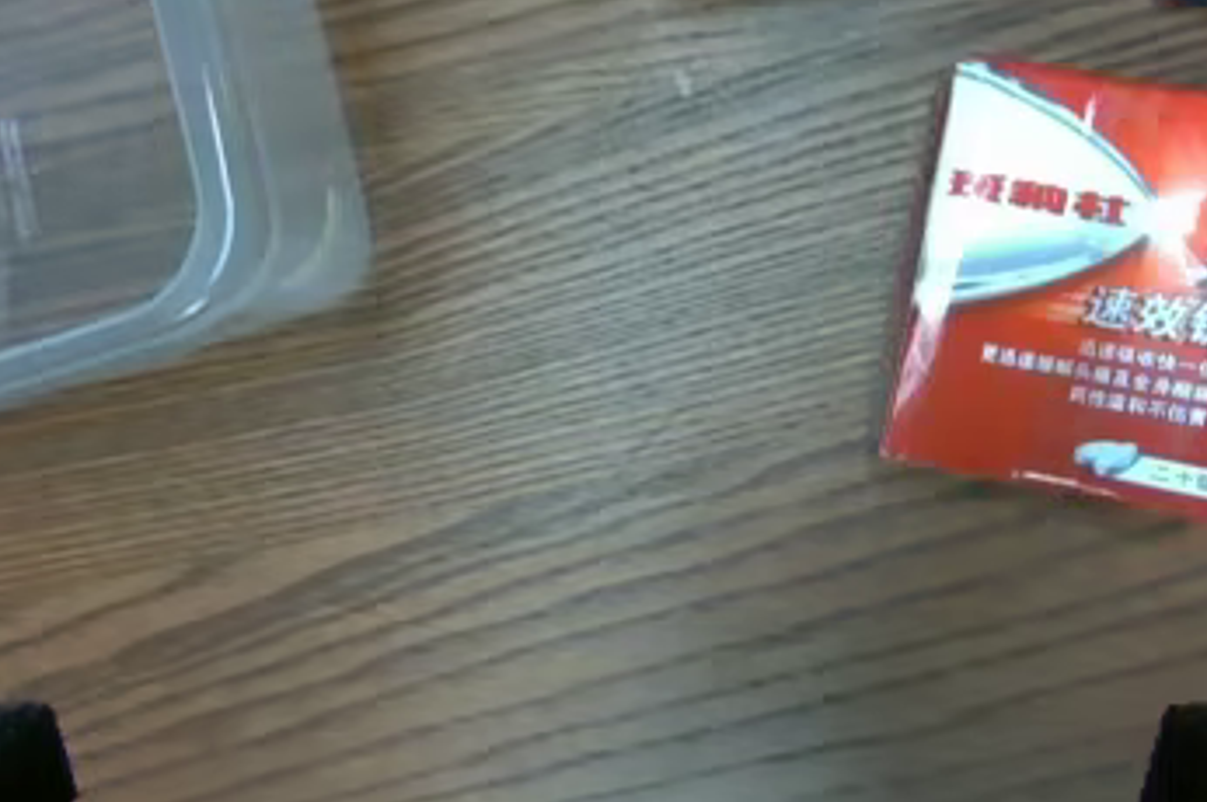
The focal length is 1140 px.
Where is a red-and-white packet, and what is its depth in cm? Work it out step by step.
Position in the image: (1100, 235)
Edges: (1055, 486), (1130, 82)
Span in the image = sqrt((1130 - 1055)^2 + (486 - 82)^2) = 411 px
Real span ≈ 8.6 cm
Distance = focal length * real span / span in the image = 1140 * 8.6 / 411 = 23.9 cm
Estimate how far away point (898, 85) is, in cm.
26.9
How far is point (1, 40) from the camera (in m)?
0.309
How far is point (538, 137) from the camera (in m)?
0.284
